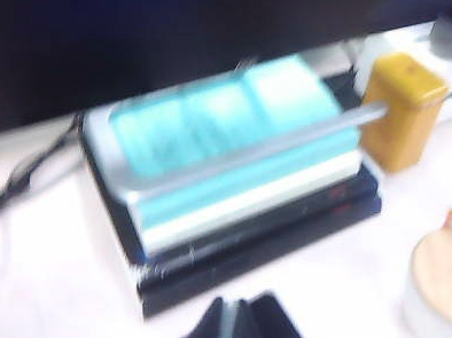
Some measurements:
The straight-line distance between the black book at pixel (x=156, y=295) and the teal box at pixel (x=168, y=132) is 16.2 centimeters.
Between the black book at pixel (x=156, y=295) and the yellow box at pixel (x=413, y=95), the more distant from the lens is the yellow box.
